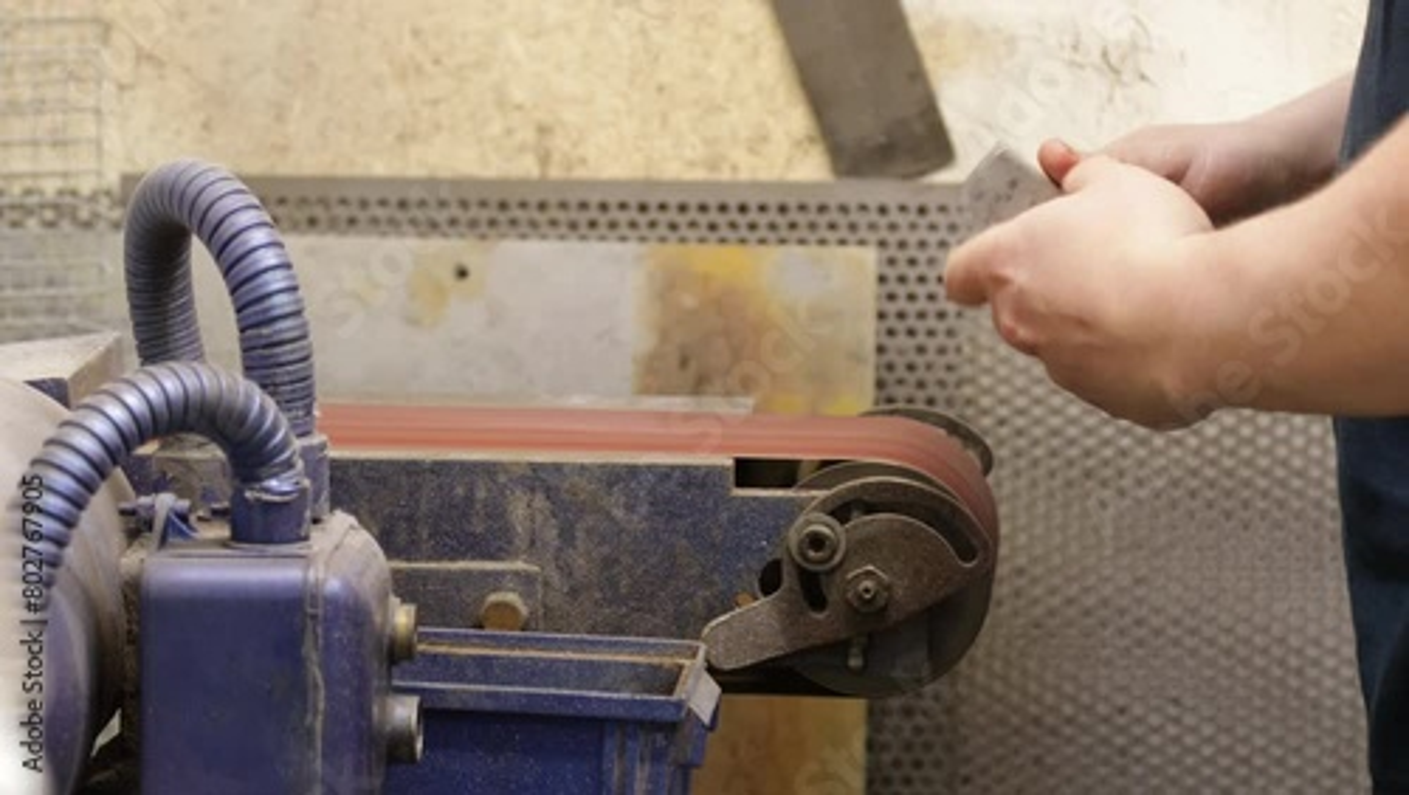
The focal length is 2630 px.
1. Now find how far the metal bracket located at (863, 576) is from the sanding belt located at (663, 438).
Around 0.16 meters
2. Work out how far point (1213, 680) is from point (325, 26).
Around 0.82 meters
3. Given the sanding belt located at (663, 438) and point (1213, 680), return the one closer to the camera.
The sanding belt located at (663, 438)
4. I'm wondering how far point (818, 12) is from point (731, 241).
Around 0.18 meters
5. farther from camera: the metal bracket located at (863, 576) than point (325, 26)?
No
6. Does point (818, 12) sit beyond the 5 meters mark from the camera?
No
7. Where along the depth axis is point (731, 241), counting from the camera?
Around 1.97 meters
